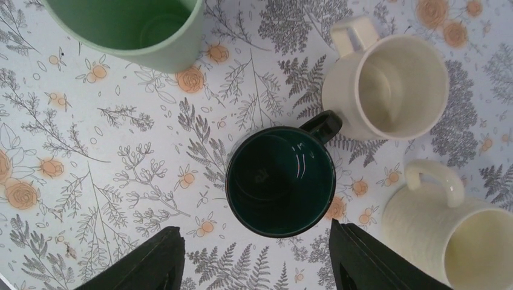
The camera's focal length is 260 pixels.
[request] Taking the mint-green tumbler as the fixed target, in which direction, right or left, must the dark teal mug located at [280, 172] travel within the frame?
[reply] left
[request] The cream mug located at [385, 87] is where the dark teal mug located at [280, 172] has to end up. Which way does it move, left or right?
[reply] right
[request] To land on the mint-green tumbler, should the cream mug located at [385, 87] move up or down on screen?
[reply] up
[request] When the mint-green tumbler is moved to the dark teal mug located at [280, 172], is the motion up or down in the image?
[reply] down
